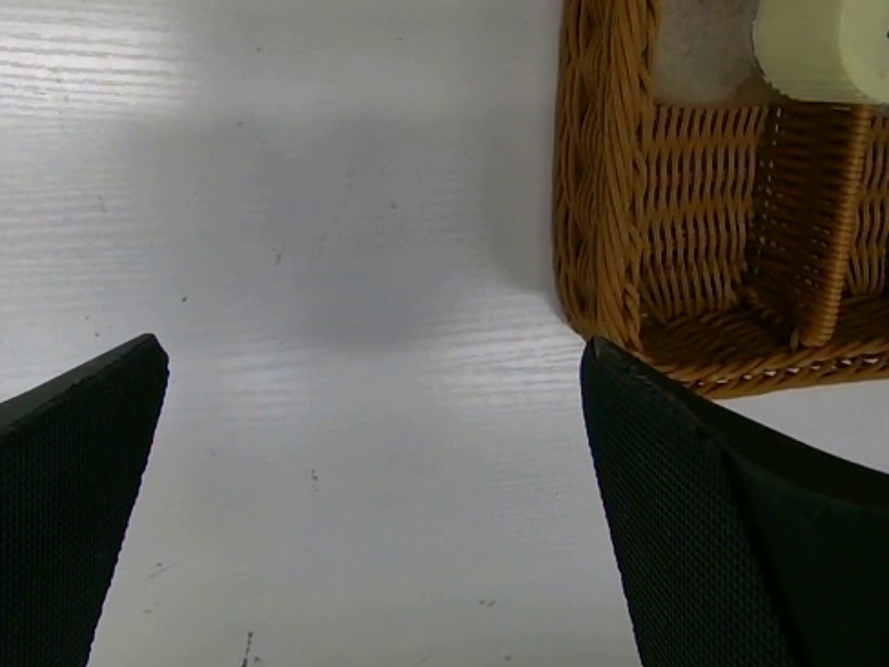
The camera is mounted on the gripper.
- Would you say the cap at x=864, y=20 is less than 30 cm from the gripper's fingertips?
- Yes.
